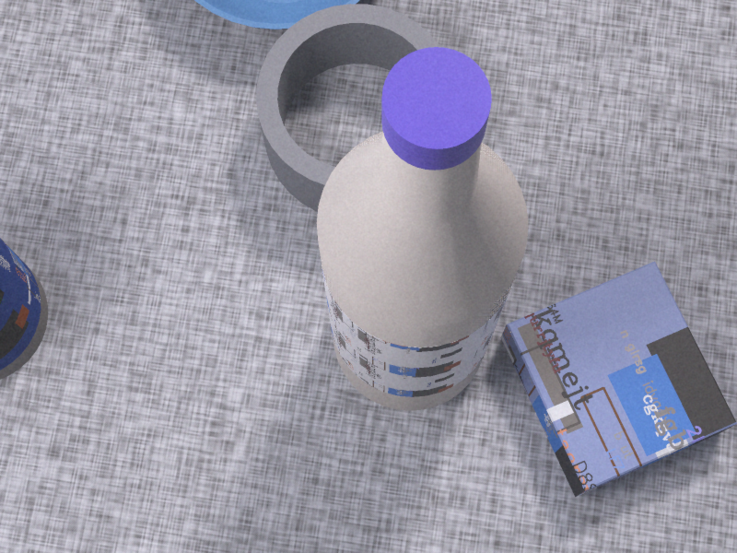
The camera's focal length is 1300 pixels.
straight-line distance the box at pixel [616, 378] to the bottle at pixel [421, 237]	22.2 cm
straight-line distance the spot at [291, 147] to the spot at [421, 254]	21.0 cm
straight-line distance the spot at [693, 112] to the spot at [371, 104]	16.7 cm
